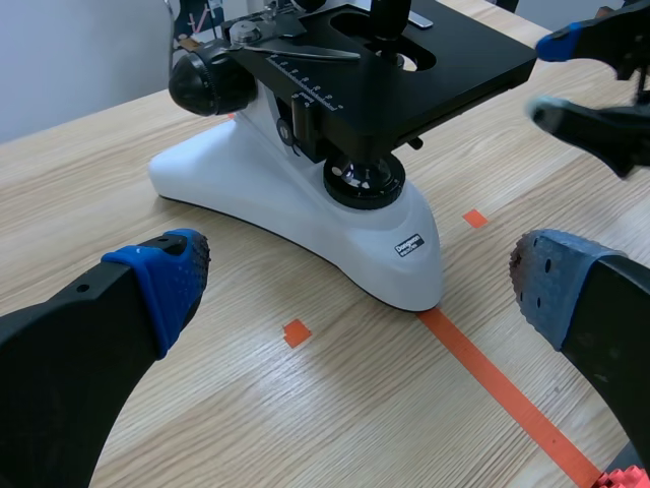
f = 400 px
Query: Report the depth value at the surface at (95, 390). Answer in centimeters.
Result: 7.6
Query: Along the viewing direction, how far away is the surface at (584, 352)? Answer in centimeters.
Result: 9.0
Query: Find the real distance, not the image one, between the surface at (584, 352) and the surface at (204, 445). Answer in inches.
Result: 10.0
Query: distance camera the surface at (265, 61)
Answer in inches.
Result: 9.0
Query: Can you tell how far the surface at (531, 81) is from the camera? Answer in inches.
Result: 22.1
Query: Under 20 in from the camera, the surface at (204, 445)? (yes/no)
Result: yes
